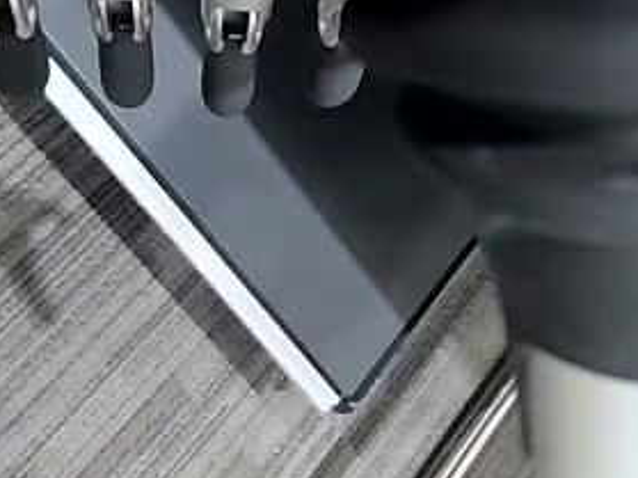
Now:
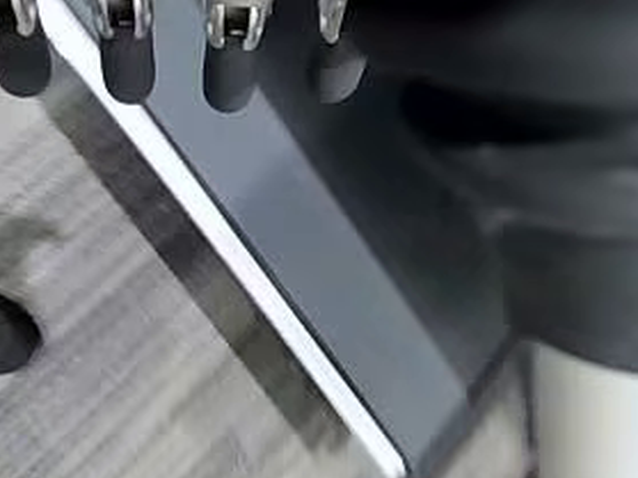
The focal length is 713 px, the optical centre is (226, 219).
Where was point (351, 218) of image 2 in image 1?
[272, 152]
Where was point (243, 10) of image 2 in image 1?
on the gripper
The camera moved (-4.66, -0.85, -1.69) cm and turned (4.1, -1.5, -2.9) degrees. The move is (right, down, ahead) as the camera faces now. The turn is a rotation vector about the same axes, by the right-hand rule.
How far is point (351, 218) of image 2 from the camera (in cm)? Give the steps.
In image 1: (272, 152)
Lens distortion: small
Corrected for the turn = (272, 152) rotated by (-4.1, 1.5, 2.9) degrees = (293, 206)
Parallax in x = 293 − 351 = -58 px
Pixels from centre = 293 − 226 = 67 px
Depth = (focal length × move right − pixels from centre × move ahead) / parallax = (713 × (-4.66) − 67 × (-1.69)) / (-58) = (-3322.58 − (-113.23)) / (-58) = -3209.35 / (-58) = 55.3 cm
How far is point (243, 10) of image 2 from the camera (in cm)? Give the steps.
In image 1: it moves with the camera, so can't triangulate
Depth ≈ 14.8 cm
